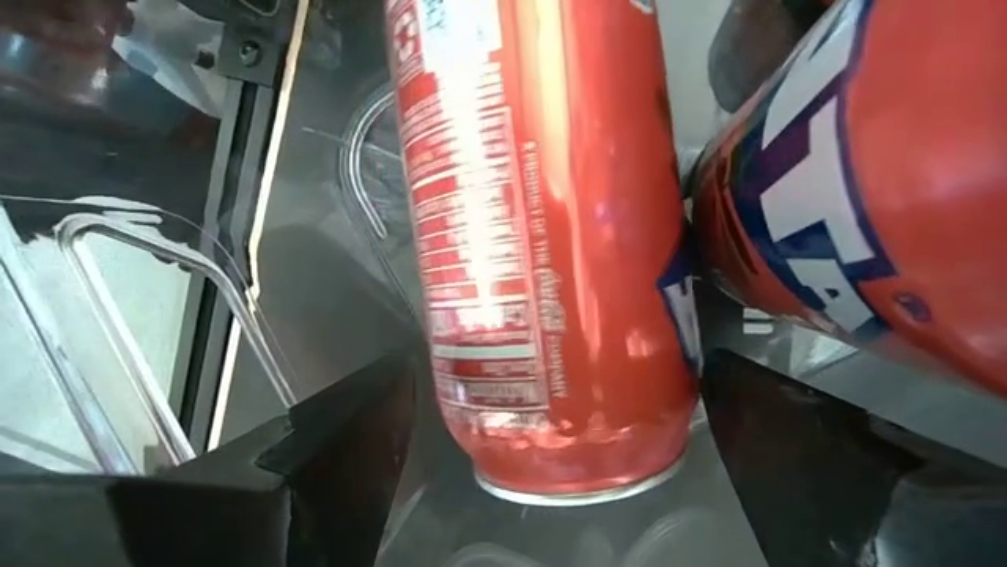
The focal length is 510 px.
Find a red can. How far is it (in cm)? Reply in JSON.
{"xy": [537, 126], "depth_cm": 8.1}
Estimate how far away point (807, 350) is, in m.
0.14
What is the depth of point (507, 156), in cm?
8.3
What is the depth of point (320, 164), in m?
0.16
